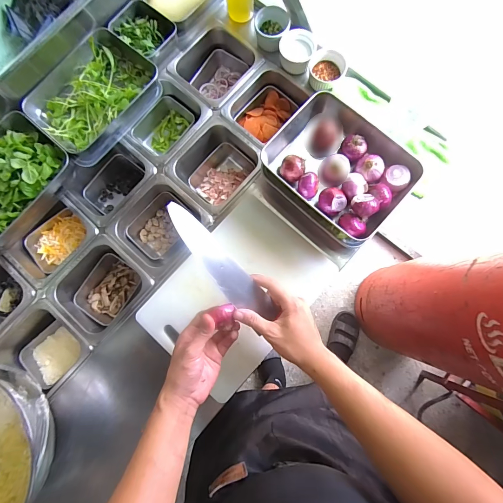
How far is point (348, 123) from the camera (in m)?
0.540
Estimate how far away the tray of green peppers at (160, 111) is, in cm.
72.2
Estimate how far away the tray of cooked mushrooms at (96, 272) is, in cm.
65.9
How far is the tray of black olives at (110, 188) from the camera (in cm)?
70.5
